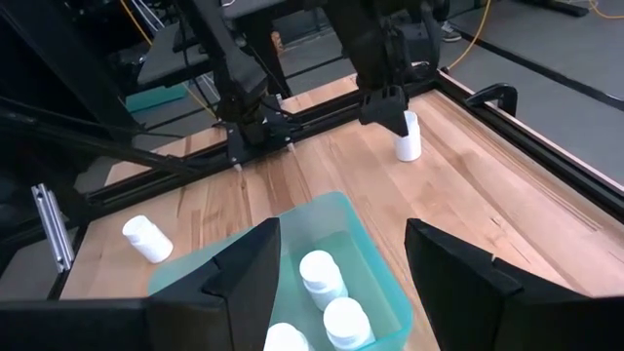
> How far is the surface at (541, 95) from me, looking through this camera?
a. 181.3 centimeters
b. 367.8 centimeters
a. 181.3 centimeters
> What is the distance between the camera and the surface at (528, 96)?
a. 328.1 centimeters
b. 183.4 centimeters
b. 183.4 centimeters
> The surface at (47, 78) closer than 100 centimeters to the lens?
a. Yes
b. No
b. No
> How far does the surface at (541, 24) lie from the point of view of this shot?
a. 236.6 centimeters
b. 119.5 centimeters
a. 236.6 centimeters
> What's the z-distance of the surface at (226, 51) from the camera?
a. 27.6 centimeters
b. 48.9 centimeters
b. 48.9 centimeters
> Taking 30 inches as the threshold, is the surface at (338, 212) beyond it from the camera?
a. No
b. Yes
a. No
